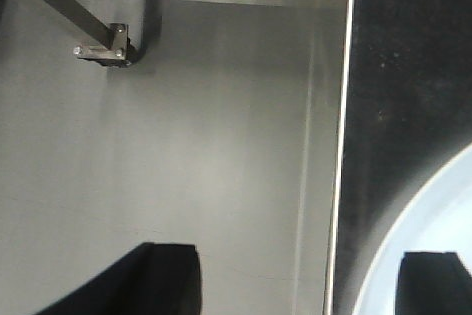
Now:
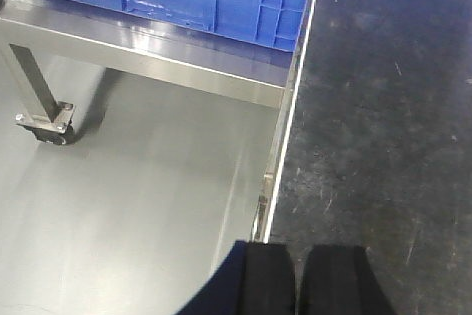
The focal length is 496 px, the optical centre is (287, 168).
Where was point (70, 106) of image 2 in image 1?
[122, 27]
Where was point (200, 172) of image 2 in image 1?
[273, 69]
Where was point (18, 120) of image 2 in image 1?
[77, 54]
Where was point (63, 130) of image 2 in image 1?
[123, 56]
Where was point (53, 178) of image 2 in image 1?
[129, 103]
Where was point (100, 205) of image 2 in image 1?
[181, 124]
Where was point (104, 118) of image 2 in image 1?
[162, 26]
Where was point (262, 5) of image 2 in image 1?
out of view
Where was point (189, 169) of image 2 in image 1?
[261, 68]
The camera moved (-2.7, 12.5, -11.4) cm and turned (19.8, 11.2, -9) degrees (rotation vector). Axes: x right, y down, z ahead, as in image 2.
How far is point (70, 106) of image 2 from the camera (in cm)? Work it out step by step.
Match in image 1: (122, 27)
Lens distortion: small
Without the rotation = (122, 27) rotated by (-19.8, -11.2, 9) degrees = (28, 165)
Disparity in y = 165 - 106 = 59 px
Pixels from centre = 165 - 168 = -3 px
Depth = (focal length * move down - pixels from centre * move ahead) / disparity = (496 * 12.5 - (-3) * (-11.4)) / 59 = (6200 - 34.2) / 59 = 6165.8 / 59 = 104.5 cm
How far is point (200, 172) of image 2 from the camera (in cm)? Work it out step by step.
Match in image 1: (273, 69)
Lens distortion: small
Without the rotation = (273, 69) rotated by (-19.8, -11.2, 9) degrees = (177, 233)
Disparity in y = 233 - 172 = 61 px
Pixels from centre = 233 - 168 = 65 px
Depth = (focal length * move down - pixels from centre * move ahead) / disparity = (496 * 12.5 - 65 * (-11.4)) / 61 = (6200 - (-741)) / 61 = 6941 / 61 = 113.8 cm
